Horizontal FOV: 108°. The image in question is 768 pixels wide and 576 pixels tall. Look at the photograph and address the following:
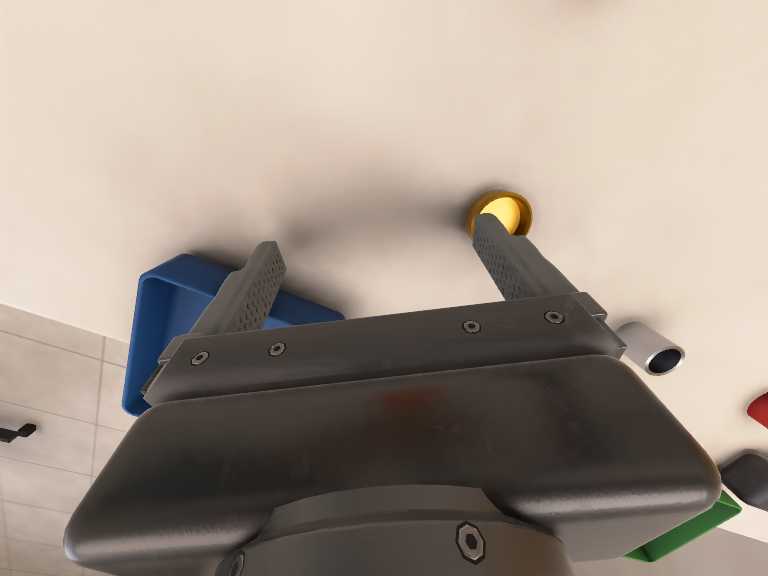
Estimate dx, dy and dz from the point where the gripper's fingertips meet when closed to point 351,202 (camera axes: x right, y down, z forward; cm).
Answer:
(-1.5, -2.5, 0.7)

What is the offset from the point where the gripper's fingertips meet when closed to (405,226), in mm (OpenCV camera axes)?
(18, -13, 14)

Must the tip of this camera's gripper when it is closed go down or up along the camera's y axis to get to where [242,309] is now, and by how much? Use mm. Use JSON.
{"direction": "down", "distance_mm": 34}

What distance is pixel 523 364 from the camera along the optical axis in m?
0.06

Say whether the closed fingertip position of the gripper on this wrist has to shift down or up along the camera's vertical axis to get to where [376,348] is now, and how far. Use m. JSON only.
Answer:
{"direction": "down", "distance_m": 0.041}

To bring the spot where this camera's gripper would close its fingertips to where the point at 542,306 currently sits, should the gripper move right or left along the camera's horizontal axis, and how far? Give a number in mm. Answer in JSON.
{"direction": "right", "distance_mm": 46}

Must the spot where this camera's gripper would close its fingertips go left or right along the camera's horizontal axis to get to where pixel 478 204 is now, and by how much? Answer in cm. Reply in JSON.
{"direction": "right", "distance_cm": 5.9}

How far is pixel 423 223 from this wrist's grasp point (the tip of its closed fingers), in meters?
0.04

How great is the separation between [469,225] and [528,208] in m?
0.03

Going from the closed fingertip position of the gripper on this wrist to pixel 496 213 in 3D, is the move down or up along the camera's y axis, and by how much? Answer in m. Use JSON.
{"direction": "up", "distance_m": 0.020}

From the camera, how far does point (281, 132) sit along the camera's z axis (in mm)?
152

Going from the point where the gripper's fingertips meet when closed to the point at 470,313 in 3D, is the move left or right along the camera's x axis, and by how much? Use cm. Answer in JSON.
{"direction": "right", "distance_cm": 2.8}

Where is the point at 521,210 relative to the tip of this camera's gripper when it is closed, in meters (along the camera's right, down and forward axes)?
(0.087, -0.021, 0.007)

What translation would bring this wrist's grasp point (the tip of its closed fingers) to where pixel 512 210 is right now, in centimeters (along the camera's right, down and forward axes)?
(8.2, -2.1, 0.9)

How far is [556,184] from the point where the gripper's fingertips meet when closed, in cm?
11.3

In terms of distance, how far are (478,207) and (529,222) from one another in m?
0.03

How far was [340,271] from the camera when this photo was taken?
18.8 centimetres

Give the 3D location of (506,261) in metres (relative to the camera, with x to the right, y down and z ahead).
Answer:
(0.052, -0.011, 0.119)

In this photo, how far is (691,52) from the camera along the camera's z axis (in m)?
0.14

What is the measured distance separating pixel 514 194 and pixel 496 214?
17mm
